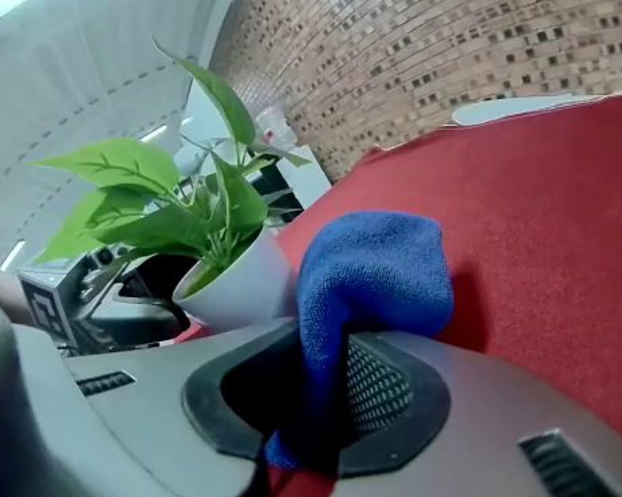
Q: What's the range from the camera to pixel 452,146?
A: 278mm
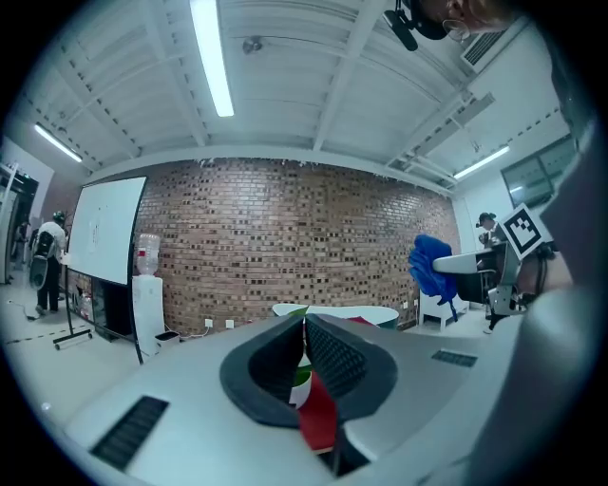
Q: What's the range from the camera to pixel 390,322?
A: 1225mm
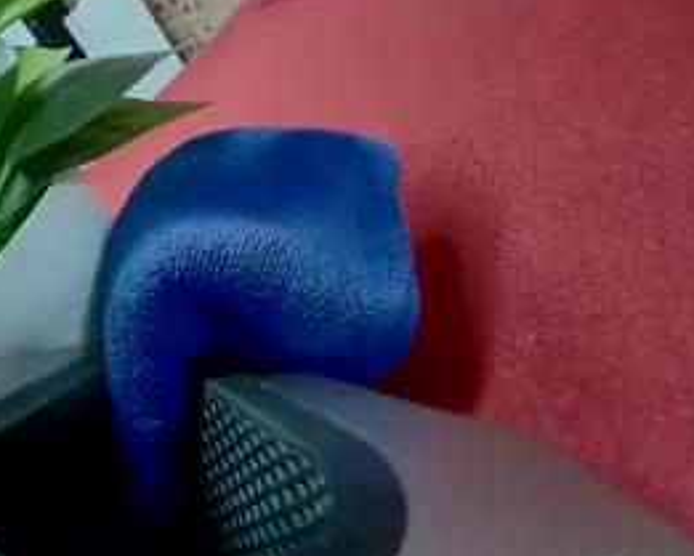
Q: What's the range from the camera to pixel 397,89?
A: 225mm
